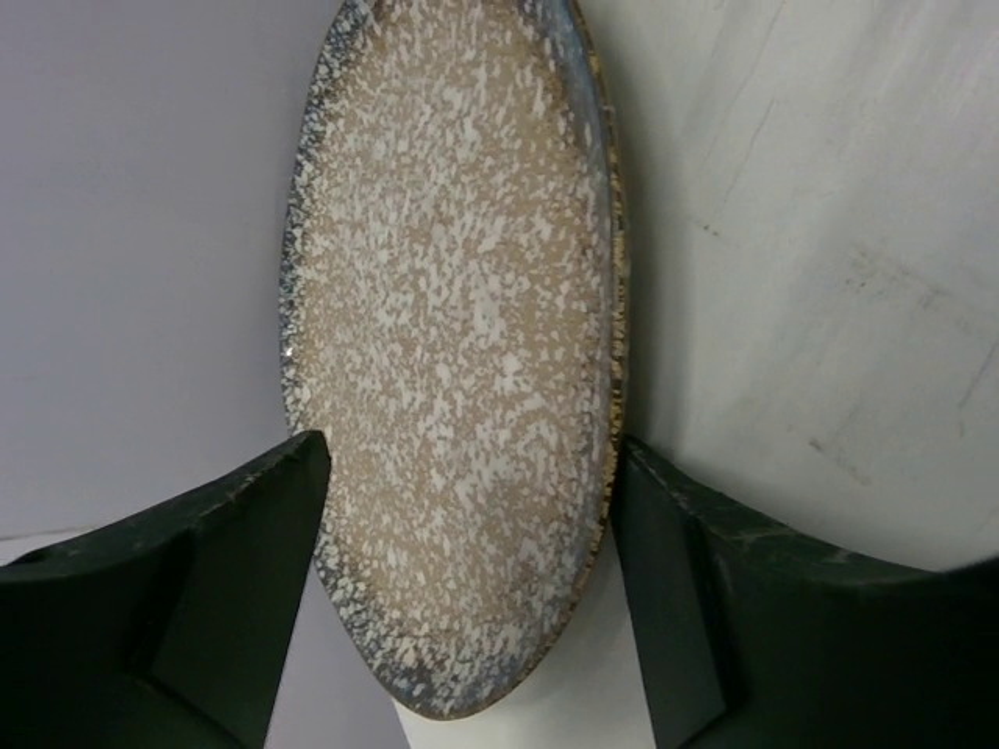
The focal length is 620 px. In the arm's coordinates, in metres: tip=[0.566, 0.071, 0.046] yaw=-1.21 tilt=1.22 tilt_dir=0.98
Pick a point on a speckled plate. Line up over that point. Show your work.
Speckled plate: at (453, 266)
Going straight down, the gripper lands at: (525, 445)
Error right in the image ≈ -0.036 m
Error up in the image ≈ 0.051 m
Image right, in the arm's axes = (cos(yaw), sin(yaw)) = (cos(-1.21), sin(-1.21)) = (0.353, -0.936)
Image up, in the arm's axes = (-sin(yaw), cos(yaw)) = (0.936, 0.353)
Move = error right × image right + error up × image up = -0.036 × (0.353, -0.936) + 0.051 × (0.936, 0.353) = (0.035, 0.052) m
New position = tip + move = (0.566, 0.071) + (0.035, 0.052) = (0.601, 0.123) m
Distance to move = √(0.035² + 0.052²) = 0.063 m
Already lined up (within 0.02 m)? 0.063 ≥ 0.02, so no
